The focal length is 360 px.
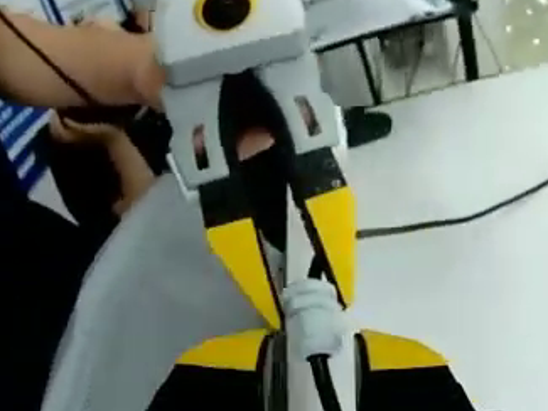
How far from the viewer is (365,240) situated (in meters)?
0.40

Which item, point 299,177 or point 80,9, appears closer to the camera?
point 299,177

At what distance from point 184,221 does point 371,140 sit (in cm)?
31.3

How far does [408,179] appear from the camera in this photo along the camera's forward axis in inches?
17.18

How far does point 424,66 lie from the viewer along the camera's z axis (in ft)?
6.67

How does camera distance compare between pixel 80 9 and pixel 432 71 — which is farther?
pixel 432 71

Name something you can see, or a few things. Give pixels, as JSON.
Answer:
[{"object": "thin black cable", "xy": [334, 408]}]

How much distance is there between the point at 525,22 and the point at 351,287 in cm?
355.2

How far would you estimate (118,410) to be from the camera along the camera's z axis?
0.24 metres

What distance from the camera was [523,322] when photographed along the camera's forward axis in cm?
24.9

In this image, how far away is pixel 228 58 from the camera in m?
0.16

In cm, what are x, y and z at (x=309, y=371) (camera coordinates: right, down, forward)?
(3.0, 15.5, 30.5)

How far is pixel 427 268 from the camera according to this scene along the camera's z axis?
33.5 cm

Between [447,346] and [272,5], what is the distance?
0.29m

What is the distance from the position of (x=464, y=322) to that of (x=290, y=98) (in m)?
0.25

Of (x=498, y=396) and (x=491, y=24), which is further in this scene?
(x=491, y=24)

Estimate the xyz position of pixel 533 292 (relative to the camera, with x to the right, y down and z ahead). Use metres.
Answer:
(0.237, 0.090, 0.262)

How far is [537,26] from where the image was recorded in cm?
223.6
